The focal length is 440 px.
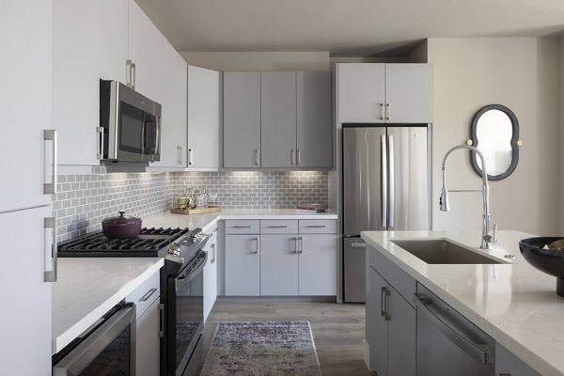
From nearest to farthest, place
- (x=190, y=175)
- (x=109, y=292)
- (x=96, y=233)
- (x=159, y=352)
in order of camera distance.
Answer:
(x=109, y=292), (x=159, y=352), (x=96, y=233), (x=190, y=175)

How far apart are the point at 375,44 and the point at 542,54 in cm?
168

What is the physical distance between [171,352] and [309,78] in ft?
10.6

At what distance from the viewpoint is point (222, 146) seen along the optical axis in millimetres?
4578

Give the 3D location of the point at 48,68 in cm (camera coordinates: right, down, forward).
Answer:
(-56, -29, 105)

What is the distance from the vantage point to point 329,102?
455 centimetres

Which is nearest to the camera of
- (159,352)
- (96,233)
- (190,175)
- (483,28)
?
(159,352)

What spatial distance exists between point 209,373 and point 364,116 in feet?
8.98

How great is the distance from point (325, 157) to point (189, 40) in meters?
1.84

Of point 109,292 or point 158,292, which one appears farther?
point 158,292

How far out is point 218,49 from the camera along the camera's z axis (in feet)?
15.6

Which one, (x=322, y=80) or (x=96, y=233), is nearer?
(x=96, y=233)

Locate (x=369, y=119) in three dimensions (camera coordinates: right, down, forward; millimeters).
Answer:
(866, -672, 4293)

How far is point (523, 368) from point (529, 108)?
4.10m

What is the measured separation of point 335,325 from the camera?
12.2 ft

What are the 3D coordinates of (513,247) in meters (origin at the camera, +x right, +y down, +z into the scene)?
(1.19, 0.31, 2.24)

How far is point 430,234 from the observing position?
2701mm

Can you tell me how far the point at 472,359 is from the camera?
4.50 ft

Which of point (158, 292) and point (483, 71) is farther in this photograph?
point (483, 71)

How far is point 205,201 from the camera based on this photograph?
483 centimetres

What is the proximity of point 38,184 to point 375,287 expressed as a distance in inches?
79.8

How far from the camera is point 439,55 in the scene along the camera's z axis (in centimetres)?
442

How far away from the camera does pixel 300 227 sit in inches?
171
